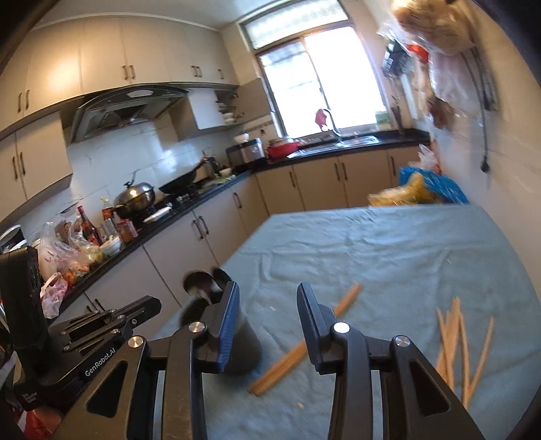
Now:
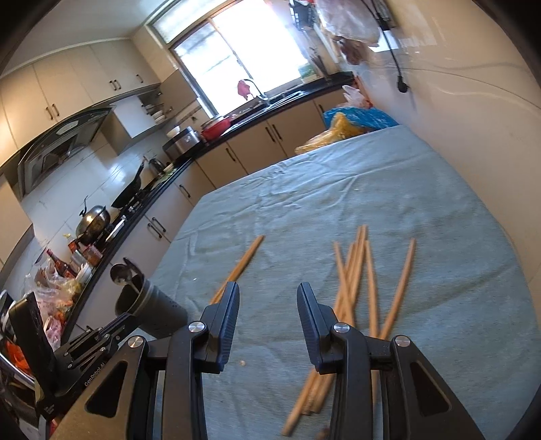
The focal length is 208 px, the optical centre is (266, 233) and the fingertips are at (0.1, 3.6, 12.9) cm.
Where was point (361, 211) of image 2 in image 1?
[454, 284]
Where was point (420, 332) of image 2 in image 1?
[490, 392]
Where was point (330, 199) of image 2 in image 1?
[427, 265]
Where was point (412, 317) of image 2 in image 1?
[486, 379]
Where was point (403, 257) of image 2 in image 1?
[484, 332]
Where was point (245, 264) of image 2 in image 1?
[344, 310]
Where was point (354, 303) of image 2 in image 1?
[452, 365]
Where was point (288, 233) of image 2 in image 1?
[388, 288]
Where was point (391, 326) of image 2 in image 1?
[475, 387]
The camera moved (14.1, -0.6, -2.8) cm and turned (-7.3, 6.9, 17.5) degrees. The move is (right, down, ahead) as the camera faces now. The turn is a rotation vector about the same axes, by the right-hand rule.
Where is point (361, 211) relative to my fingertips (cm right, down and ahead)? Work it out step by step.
Same point in image 1: (454, 284)
Lens distortion: too large to triangulate
Depth: about 29.3 cm
Right of the camera: about 14.5 cm
Down from the camera: about -3.4 cm
Offset = (right, down, depth) - fingertips = (14.5, -3.4, 29.3) - (0.1, 3.6, 12.9) = (14.4, -7.0, 16.4) cm
Between the fingers? no
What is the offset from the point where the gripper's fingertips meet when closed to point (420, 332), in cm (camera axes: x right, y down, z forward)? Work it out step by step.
Same point in image 1: (490, 392)
Lens distortion: too large to triangulate
Depth: about 13.7 cm
Right of the camera: about 14.3 cm
Down from the camera: about 9.2 cm
Offset = (right, down, depth) - fingertips = (14.3, 9.2, 13.7) - (0.1, 3.6, 12.9) = (14.2, 5.6, 0.8) cm
Between the fingers? no
